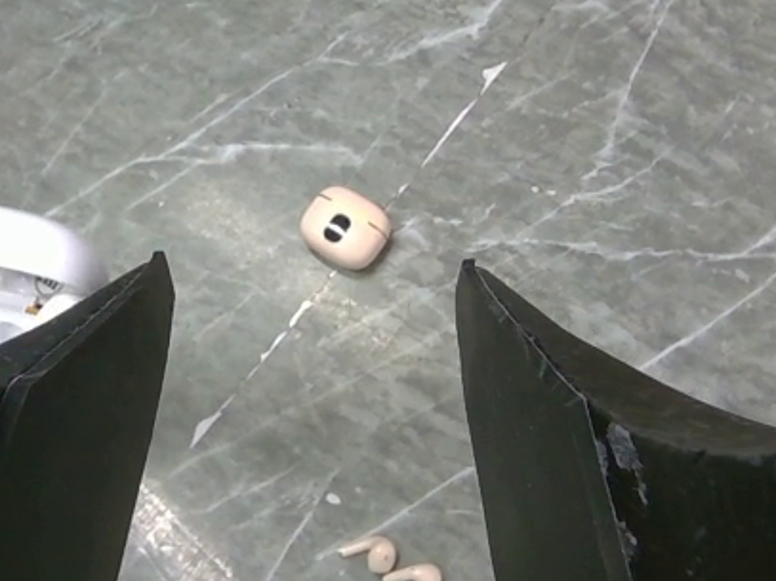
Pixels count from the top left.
- Sideways, where's the tiny earbud at (374, 545) compared to the fingertips, in inches? Answer in JSON. Positive means right.
- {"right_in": 1.0}
- Is the white charging case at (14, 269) less than 0.95 inches away from the gripper tips or not? Answer in JSON.
- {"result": false}
- From the tips of the fingers, how far forward along the approach axis is the tiny earbud at (374, 545), in inches? Answer in JSON.
- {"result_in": 1.2}
